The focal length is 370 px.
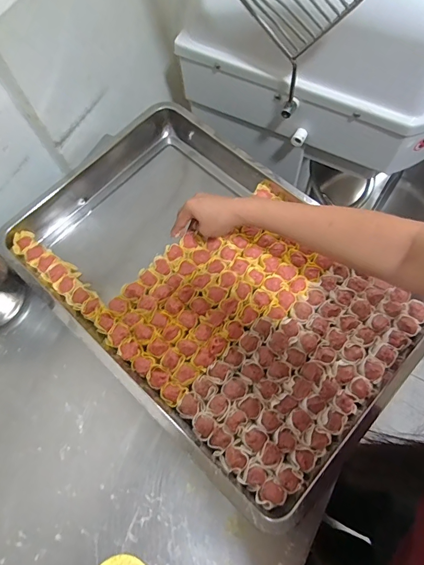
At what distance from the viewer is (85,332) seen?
519mm

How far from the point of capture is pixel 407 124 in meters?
0.579

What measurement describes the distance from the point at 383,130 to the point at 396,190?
68.2 cm

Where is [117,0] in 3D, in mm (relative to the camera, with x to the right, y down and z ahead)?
(-155, -468, 629)

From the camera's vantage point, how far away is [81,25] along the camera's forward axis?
592 millimetres

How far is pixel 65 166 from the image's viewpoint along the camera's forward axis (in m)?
0.708

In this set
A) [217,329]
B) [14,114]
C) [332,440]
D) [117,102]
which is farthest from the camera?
[117,102]

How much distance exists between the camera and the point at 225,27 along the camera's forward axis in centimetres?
62.3

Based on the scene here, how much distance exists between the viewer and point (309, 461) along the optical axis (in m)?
0.456

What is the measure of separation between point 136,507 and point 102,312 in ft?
0.854

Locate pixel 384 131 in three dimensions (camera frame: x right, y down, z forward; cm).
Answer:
(28.5, -24.9, 60.7)

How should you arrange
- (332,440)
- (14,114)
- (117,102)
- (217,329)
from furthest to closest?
(117,102)
(14,114)
(217,329)
(332,440)

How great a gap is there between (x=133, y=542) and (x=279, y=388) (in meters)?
0.261

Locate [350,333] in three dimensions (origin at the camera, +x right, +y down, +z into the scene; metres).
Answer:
(0.194, 0.072, 0.514)

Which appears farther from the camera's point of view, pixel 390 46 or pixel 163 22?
pixel 163 22

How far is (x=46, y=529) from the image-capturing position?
47.3cm

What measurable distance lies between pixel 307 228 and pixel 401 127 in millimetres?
307

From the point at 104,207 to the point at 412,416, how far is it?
1178mm

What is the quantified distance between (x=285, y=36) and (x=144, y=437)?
0.603m

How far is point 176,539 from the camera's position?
46.3 cm

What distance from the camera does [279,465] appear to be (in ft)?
1.506

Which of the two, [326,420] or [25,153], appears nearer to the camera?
[326,420]
